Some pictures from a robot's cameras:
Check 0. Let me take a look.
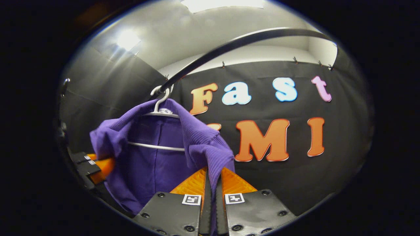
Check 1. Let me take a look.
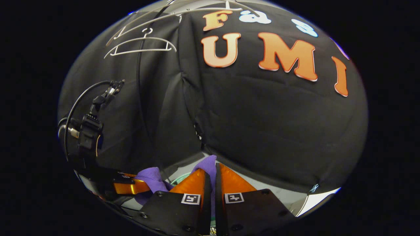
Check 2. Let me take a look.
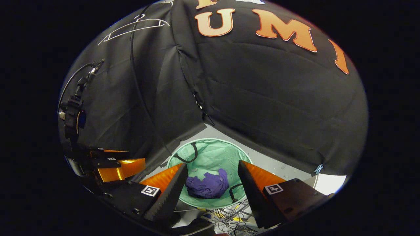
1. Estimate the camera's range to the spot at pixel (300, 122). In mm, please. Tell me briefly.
Looks like 563 mm.
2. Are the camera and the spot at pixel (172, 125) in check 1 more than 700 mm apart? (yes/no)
Yes
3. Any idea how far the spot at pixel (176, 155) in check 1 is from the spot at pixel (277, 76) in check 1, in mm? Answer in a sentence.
It comes to 1232 mm.
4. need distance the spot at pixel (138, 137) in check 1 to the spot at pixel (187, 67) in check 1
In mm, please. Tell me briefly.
Estimated: 894 mm.
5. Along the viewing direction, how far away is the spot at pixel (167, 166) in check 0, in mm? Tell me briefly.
217 mm from the camera.
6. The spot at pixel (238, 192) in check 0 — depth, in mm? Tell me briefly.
74 mm, roughly.
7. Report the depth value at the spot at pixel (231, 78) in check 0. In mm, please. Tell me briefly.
About 983 mm.
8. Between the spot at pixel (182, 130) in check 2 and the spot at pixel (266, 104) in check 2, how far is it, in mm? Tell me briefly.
Roughly 897 mm in a straight line.
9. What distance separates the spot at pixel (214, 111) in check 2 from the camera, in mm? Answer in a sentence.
The depth is 1092 mm.
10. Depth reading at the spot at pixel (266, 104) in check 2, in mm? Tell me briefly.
Close to 678 mm.
